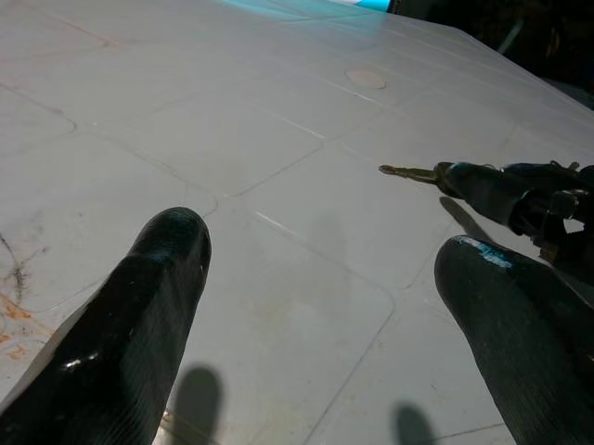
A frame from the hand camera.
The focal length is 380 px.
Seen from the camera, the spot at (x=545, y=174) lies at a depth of 22.1 centimetres.
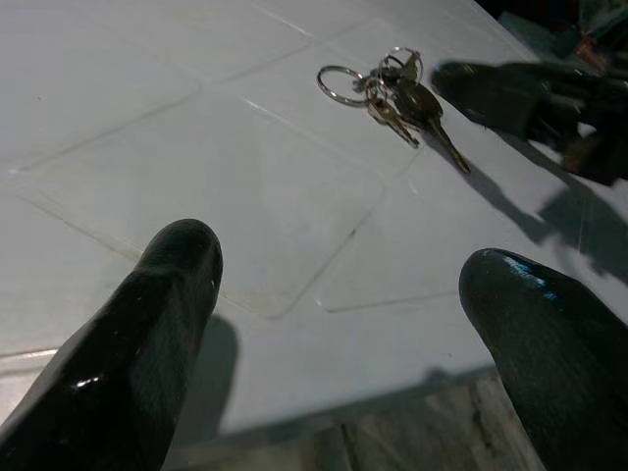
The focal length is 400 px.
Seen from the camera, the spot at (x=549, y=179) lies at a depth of 25.7 centimetres.
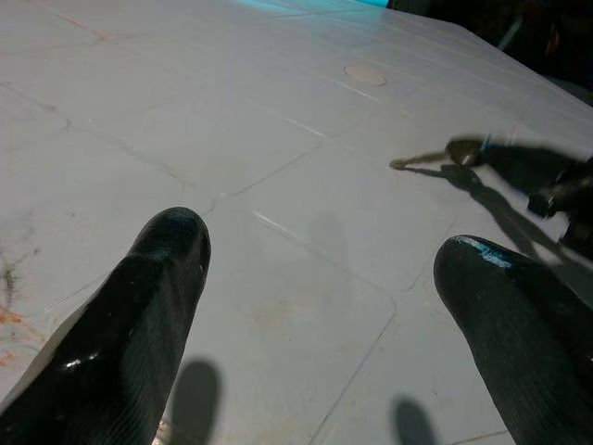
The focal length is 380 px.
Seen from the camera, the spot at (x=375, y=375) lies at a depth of 15.7 centimetres.
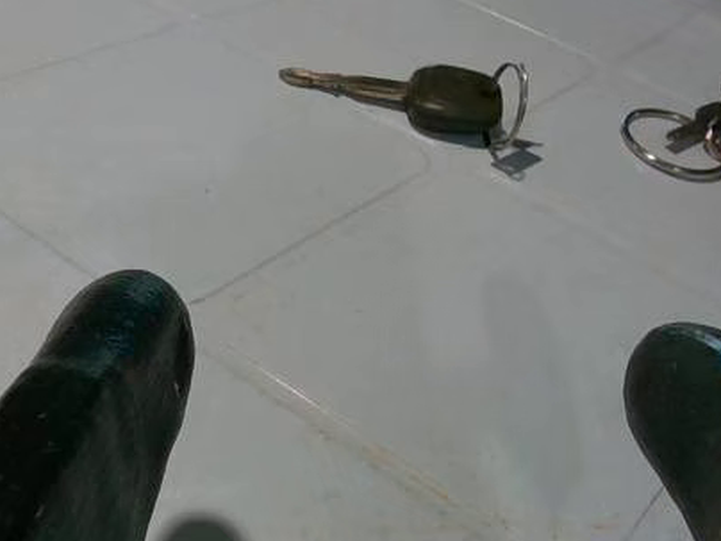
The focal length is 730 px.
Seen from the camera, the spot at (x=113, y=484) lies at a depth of 7.3 centimetres.
